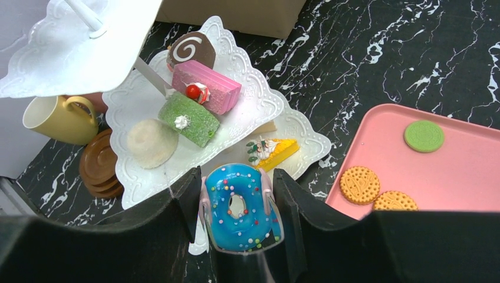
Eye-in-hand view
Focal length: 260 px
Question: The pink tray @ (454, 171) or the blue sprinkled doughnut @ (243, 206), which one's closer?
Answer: blue sprinkled doughnut

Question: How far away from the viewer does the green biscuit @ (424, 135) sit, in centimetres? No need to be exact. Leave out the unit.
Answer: 33

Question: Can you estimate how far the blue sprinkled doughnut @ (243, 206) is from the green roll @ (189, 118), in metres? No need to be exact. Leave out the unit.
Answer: 0.10

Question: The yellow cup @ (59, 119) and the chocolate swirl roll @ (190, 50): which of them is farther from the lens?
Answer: yellow cup

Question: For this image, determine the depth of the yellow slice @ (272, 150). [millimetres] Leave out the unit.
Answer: 354

